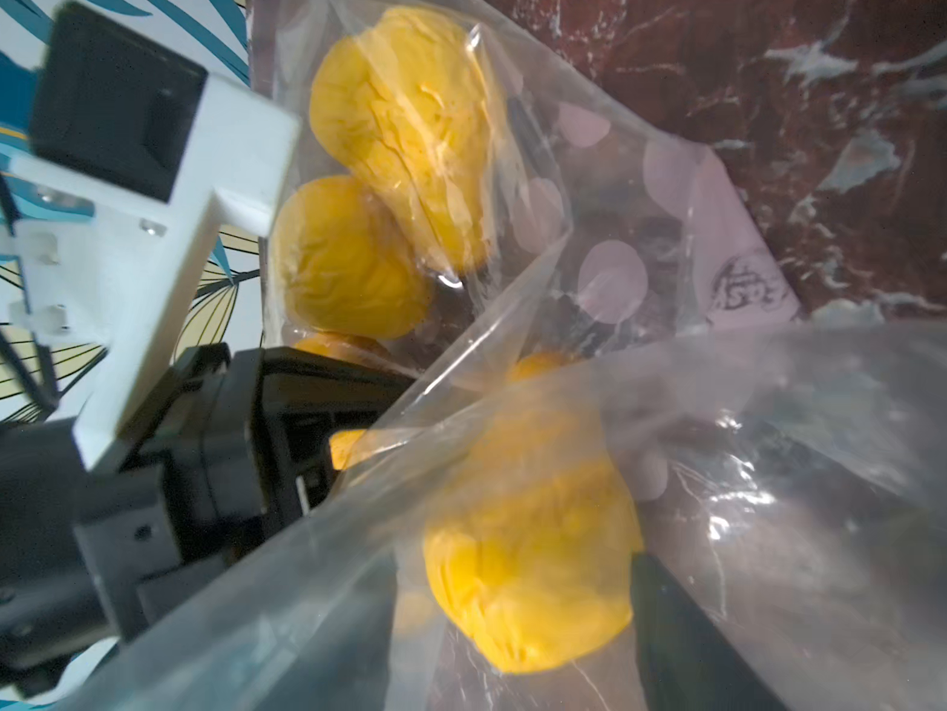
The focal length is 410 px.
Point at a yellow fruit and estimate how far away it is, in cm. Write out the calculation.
Position in the image: (354, 285)
Edge pixels: (284, 299), (400, 233)
Size in the image = √((400 - 284)² + (299 - 233)²) = 133 px
Physical size ≈ 5.0 cm
Distance from the camera = focal length · physical size / size in the image = 410 · 5.0 / 133 = 15.4 cm
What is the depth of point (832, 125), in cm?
9.5
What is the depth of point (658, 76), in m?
0.122
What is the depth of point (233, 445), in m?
0.091
